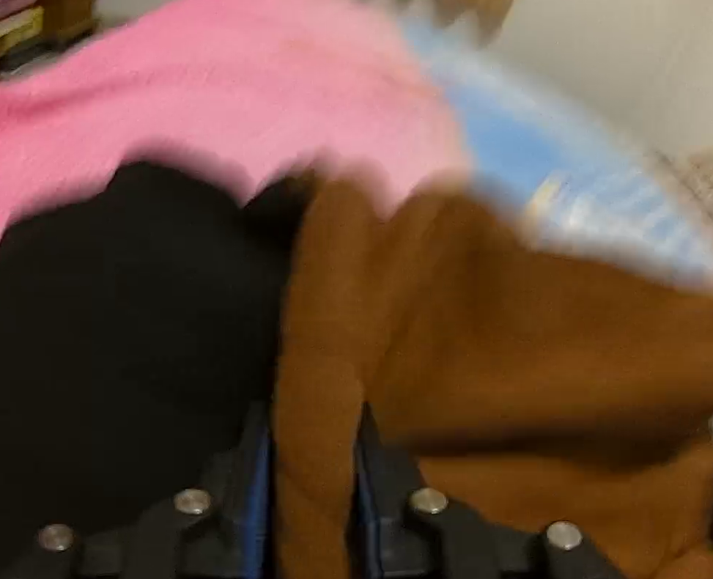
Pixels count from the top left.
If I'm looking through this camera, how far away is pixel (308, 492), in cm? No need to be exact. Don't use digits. nine centimetres
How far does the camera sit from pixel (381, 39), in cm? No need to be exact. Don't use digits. seventy-one centimetres
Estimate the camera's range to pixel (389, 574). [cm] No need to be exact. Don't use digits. six centimetres
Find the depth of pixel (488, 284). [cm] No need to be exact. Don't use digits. fourteen centimetres
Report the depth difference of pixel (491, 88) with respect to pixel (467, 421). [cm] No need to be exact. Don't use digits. sixty-six centimetres
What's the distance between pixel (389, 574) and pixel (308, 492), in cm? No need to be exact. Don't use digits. three centimetres
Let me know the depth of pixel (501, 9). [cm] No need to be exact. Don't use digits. one hundred seventy-one centimetres
